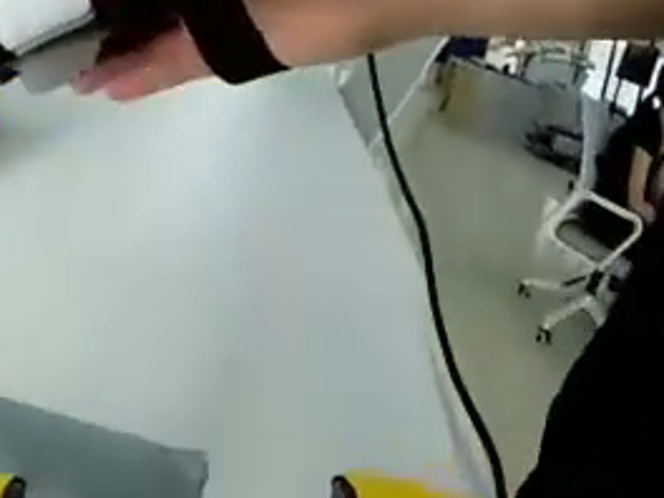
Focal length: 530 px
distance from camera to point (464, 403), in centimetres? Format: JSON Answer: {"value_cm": 27.7}
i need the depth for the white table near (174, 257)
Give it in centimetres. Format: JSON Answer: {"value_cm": 33.3}
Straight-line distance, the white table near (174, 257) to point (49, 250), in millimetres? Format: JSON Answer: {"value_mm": 82}
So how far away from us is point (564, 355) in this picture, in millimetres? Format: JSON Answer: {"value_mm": 1903}
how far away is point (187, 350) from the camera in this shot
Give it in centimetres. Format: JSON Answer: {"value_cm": 25.7}
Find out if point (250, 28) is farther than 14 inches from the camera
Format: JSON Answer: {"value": false}
